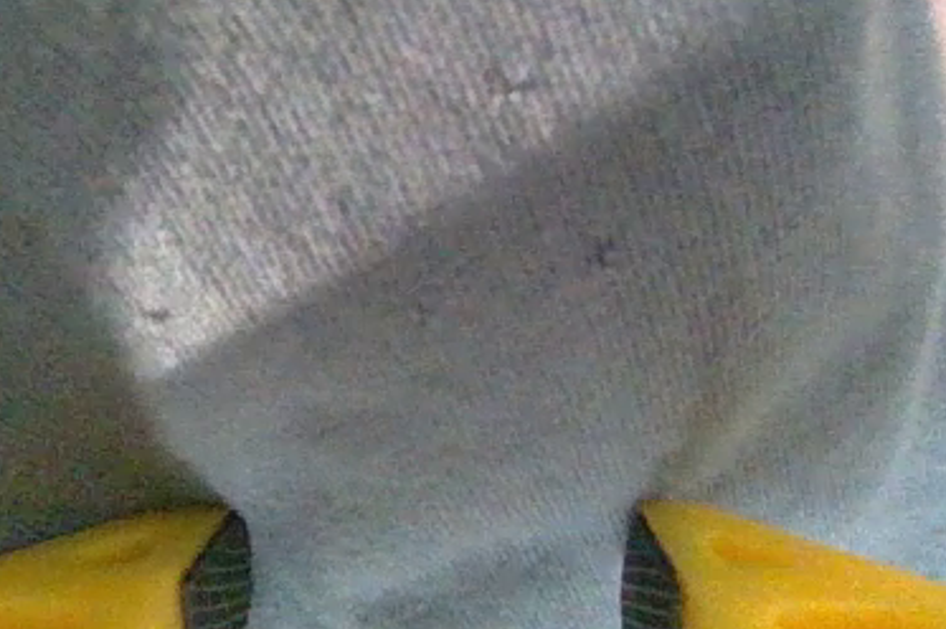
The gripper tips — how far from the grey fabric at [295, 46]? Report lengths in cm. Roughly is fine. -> around 5 cm
